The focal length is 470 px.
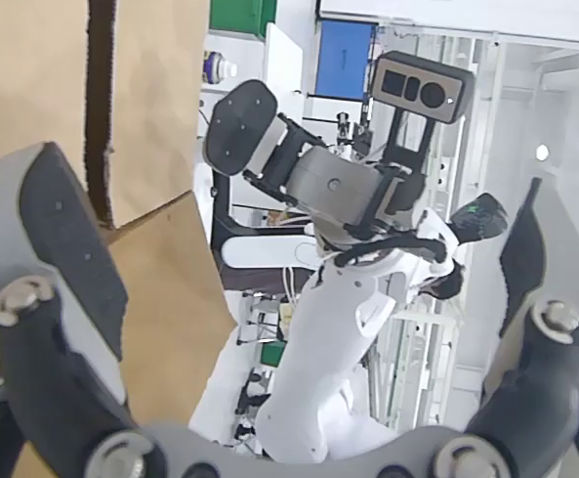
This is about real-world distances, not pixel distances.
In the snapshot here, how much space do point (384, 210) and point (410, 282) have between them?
155 millimetres

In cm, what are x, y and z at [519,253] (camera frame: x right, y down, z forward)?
(5.3, 0.3, 10.9)

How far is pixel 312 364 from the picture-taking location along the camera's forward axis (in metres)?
0.504

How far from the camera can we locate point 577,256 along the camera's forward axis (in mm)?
97

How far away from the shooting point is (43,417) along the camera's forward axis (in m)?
0.070

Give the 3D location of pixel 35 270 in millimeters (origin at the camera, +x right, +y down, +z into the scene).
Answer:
(-44, 5, 83)

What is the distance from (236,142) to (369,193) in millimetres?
86

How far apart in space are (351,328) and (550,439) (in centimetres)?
39.3

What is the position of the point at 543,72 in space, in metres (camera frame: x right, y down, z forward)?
(3.354, -2.163, 5.788)

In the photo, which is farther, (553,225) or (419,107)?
(419,107)

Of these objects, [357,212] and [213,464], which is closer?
[213,464]

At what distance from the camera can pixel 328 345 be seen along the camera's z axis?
478 millimetres

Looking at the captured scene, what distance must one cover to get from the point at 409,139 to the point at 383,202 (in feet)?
0.331

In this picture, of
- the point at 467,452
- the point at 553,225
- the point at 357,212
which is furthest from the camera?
the point at 357,212

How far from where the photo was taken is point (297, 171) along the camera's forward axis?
29.8 cm

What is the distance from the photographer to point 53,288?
0.268ft

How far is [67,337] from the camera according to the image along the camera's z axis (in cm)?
7.9

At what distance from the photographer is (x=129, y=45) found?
0.241 metres

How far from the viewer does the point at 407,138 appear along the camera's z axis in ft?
1.171

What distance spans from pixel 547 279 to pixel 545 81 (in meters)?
6.941

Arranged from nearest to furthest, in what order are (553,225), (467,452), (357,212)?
(467,452)
(553,225)
(357,212)

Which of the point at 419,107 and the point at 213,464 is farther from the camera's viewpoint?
the point at 419,107

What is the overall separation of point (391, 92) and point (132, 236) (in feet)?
0.650
